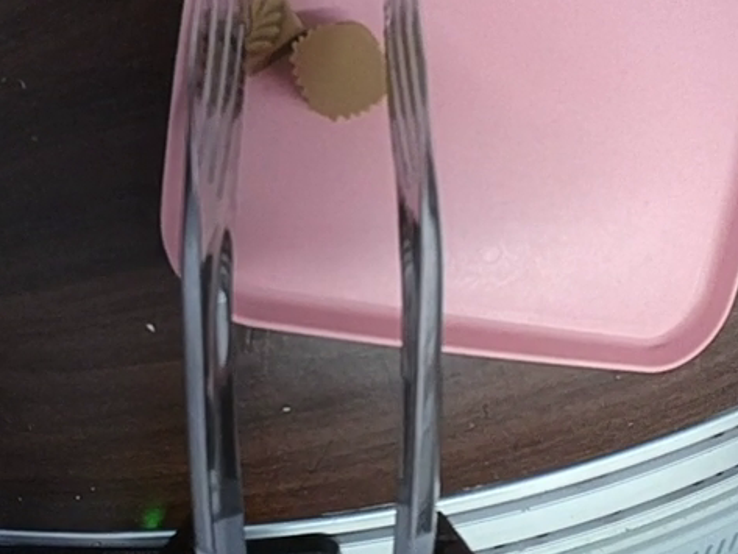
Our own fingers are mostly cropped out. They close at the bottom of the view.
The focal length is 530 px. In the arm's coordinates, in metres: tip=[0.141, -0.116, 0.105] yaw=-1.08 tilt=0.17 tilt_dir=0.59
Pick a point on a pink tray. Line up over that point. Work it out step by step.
Pink tray: at (578, 188)
Where the gripper would land: (320, 341)
Gap right in the picture ~ 0.091 m
Gap up in the picture ~ 0.058 m
Picture right, in the arm's axes = (cos(yaw), sin(yaw)) = (cos(-1.08), sin(-1.08)) = (0.471, -0.882)
Picture up, in the arm's axes = (-sin(yaw), cos(yaw)) = (0.882, 0.471)
Move = gap right * picture right + gap up * picture up = 0.091 * (0.471, -0.882) + 0.058 * (0.882, 0.471) = (0.094, -0.053) m
New position = tip + move = (0.141, -0.116) + (0.094, -0.053) = (0.235, -0.169) m
Distance to move = sqrt(0.094**2 + (-0.053)**2) = 0.108 m
Lined up already (within 0.02 m)? 0.108 >= 0.02, so no
